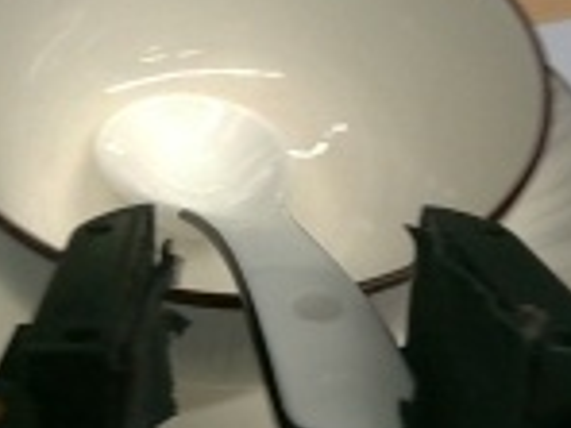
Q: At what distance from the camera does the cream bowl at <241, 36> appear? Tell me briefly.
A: 198 mm.
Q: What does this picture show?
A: A white spoon rests in a shiny cream bowl with a dark rim, with its handle between the two dark jaws of a gripper.
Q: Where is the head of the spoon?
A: In the bowl
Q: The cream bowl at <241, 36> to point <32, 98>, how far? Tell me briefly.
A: I get 52 mm.
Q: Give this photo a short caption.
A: Gripper reaching for a white spoon
